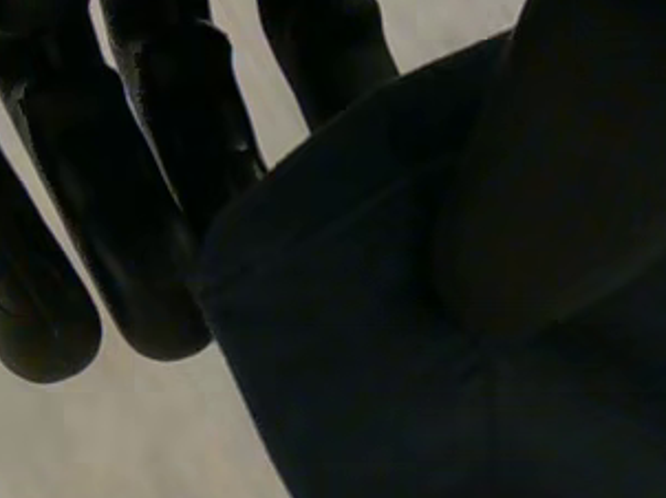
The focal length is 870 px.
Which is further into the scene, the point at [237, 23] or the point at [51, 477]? point at [237, 23]
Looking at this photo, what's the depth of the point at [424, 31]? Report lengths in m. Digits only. 0.798
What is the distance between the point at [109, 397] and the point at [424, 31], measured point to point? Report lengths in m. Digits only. 0.420
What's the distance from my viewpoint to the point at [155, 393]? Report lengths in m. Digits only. 0.693
